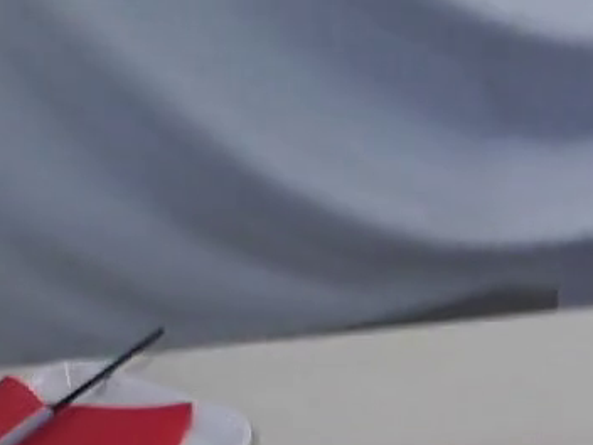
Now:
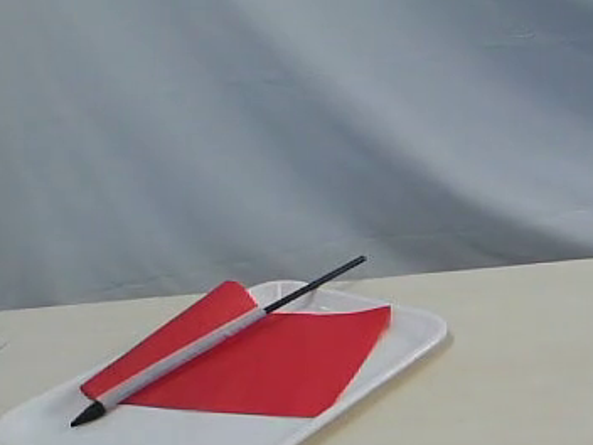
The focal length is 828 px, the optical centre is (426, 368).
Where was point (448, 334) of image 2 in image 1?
[253, 438]
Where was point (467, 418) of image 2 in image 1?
out of view
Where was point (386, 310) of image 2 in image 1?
[188, 408]
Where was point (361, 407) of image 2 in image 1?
out of view
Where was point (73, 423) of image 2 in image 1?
out of view
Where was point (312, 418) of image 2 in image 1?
out of view
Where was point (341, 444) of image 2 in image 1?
out of view
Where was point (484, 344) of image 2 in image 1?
out of view
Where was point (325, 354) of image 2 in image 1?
out of view
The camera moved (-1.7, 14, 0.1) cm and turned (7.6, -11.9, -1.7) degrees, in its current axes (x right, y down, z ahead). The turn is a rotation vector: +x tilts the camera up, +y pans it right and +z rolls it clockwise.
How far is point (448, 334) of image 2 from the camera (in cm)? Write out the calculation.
Match in image 1: (253, 438)
Lens distortion: small
Corrected for the turn = (253, 438) rotated by (-7.6, 11.9, 1.7) degrees = (422, 545)
Shift in y = 545 − 334 = 211 px
Pixels from centre = 545 − 368 = 177 px
Depth = (focal length × move down − pixels from centre × move ahead) / shift = (828 × 14 − 177 × 0.1) / 211 = (11592 − 17.7) / 211 = 11574.3 / 211 = 54.9 cm
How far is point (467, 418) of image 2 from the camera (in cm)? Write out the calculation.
Match in image 1: out of view, so can't triangulate
Depth by eye ≈ 46.7 cm
